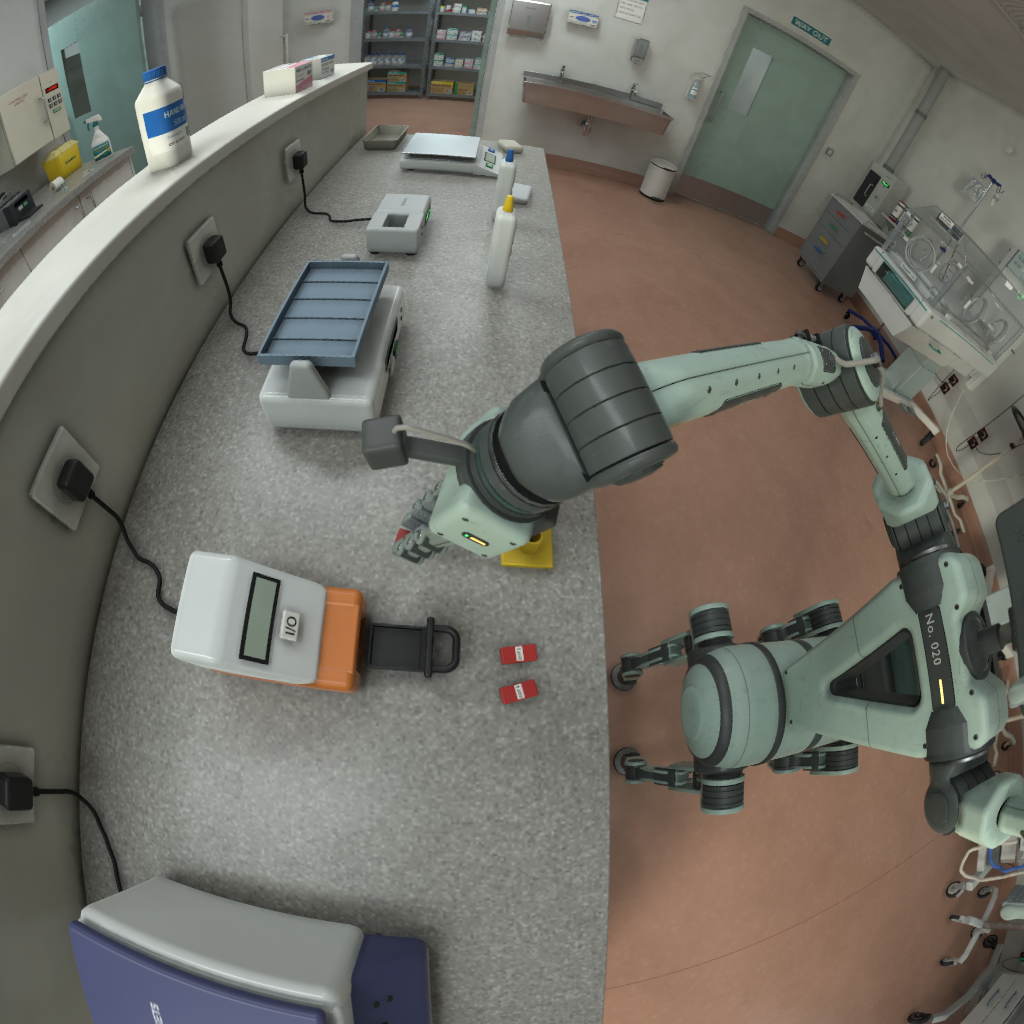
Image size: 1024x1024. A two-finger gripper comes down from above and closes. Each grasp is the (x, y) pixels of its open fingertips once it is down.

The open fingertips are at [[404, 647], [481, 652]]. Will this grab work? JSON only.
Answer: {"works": true}

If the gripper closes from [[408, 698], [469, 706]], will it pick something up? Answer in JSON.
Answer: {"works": false, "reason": "misses"}

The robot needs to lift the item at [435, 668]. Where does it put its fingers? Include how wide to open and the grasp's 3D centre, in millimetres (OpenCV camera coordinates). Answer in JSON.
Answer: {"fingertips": [[416, 650], [469, 654]], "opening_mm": 54, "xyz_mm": [-70, 142, 435]}

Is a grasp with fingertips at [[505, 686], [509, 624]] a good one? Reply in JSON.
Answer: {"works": false, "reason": "blocked"}

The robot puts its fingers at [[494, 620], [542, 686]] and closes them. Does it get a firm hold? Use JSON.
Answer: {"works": false, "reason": "blocked"}

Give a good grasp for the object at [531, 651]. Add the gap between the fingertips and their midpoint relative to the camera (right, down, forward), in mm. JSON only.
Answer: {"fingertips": [[515, 634], [521, 673]], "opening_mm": 43, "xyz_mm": [7, 149, 455]}

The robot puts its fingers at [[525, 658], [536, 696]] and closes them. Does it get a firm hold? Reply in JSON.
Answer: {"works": false, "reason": "slips"}

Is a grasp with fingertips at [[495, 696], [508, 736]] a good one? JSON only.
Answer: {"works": false, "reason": "slips"}

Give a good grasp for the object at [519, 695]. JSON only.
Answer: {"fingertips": [[513, 673], [524, 711]]}

